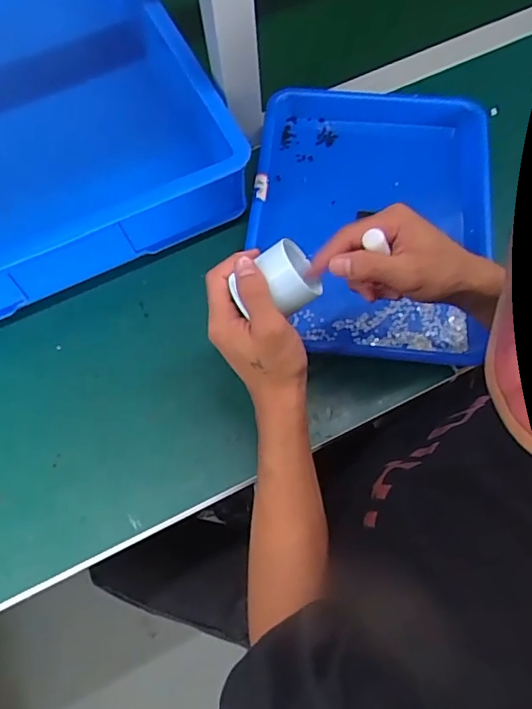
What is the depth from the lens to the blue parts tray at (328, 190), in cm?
57.1
